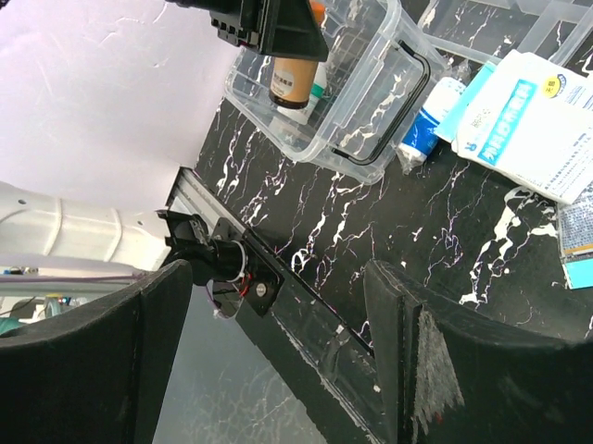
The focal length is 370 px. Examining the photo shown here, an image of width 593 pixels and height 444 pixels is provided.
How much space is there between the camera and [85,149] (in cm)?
65.3

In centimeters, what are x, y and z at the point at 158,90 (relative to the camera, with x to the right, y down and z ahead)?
(-25.7, -25.1, 67.2)

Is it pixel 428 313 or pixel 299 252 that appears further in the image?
pixel 299 252

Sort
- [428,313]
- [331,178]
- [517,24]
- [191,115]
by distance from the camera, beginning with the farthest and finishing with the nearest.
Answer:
1. [191,115]
2. [331,178]
3. [517,24]
4. [428,313]

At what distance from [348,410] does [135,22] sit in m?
0.665

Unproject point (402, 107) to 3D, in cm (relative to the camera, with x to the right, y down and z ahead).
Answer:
(9.6, -10.7, 32.9)

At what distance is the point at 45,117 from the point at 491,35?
2.140 feet

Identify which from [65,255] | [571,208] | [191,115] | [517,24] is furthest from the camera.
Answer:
[191,115]

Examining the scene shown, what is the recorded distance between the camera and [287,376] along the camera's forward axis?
47.3 centimetres

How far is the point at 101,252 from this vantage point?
1.365 ft

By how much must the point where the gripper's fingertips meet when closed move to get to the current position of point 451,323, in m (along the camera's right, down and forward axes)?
(0.042, 0.005, -0.069)

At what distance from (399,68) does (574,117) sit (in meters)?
0.141

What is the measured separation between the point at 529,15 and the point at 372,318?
1.149 feet

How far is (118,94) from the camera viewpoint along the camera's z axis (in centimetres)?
63.9

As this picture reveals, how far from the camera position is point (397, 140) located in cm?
39.4

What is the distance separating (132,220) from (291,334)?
246 millimetres

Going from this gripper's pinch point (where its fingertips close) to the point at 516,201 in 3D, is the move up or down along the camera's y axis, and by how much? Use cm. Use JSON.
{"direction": "up", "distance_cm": 3.8}

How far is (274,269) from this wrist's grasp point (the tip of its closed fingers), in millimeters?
376

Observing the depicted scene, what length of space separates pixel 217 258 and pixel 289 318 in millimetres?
130

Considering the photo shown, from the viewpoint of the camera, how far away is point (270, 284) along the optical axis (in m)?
0.520

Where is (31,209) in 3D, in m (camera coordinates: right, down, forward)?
(-0.266, -0.016, 0.362)

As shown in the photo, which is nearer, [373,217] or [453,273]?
[453,273]

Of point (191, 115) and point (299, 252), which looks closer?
point (299, 252)

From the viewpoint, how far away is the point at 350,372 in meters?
0.408

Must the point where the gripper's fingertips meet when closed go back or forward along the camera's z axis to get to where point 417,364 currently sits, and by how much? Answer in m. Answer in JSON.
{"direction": "back", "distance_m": 0.060}

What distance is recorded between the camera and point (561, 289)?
28.2 centimetres

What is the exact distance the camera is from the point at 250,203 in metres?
0.591
